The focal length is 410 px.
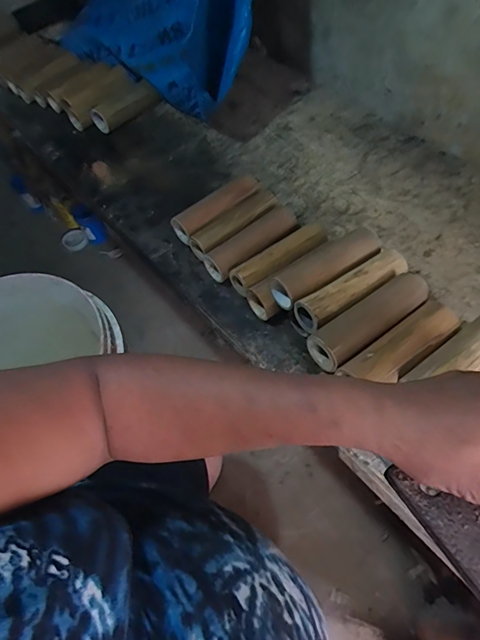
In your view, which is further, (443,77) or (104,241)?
(104,241)

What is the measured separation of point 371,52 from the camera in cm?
98.0

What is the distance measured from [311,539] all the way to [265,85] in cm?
112.2

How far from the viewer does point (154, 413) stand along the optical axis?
309 mm

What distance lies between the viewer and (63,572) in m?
0.24

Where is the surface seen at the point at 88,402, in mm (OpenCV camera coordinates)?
(-112, 61, 304)

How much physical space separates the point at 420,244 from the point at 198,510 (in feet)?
2.02

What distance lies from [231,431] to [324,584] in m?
0.81

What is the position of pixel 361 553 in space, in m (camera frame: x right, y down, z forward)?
(0.278, 0.535, 0.938)

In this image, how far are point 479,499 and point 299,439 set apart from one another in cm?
11.7

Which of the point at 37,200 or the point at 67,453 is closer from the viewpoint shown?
the point at 67,453

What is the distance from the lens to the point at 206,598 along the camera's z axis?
12.30 inches

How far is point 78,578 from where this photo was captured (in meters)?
0.24

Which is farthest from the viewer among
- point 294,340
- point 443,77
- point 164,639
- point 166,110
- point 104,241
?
point 104,241

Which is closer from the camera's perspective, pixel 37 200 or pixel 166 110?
pixel 166 110

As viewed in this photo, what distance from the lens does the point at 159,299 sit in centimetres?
139.5

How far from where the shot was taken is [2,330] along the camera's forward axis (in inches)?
33.34

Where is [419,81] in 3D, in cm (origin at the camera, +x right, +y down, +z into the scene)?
(39.4, -52.3, 89.7)

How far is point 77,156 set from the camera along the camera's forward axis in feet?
3.11

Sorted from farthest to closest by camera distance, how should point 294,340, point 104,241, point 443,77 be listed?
point 104,241 > point 443,77 > point 294,340

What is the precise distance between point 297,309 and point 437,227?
39.4 cm

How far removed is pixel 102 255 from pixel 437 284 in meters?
1.17

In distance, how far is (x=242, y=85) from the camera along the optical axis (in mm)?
1009
